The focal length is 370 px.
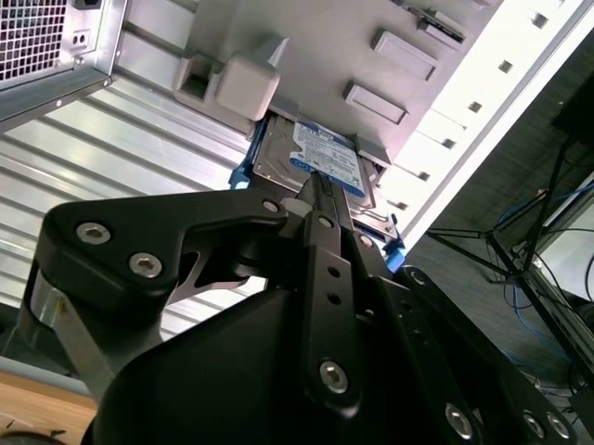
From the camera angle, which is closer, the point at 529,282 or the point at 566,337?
the point at 566,337

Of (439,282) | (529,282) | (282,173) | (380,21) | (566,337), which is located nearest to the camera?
(282,173)

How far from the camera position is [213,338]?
0.069m

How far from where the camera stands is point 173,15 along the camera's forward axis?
0.305 m

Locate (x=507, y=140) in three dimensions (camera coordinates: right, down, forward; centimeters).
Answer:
(66.6, -25.2, 114.9)

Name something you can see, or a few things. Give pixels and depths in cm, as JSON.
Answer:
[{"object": "disk", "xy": [320, 158], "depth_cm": 27.0}]

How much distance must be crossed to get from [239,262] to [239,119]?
26.5 centimetres

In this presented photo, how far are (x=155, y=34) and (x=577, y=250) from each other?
55.38 inches

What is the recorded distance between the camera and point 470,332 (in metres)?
0.101

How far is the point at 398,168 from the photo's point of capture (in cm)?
36.9

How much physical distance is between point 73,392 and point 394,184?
2.965 ft

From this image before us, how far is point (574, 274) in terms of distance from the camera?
1260mm

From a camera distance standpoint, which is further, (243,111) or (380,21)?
(380,21)

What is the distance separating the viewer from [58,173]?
0.388 metres

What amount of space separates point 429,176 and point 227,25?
0.774 feet

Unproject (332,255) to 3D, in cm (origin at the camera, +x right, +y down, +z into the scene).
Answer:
(1.0, 1.0, 10.1)

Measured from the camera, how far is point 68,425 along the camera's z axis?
864 mm

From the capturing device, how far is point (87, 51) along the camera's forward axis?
300 millimetres
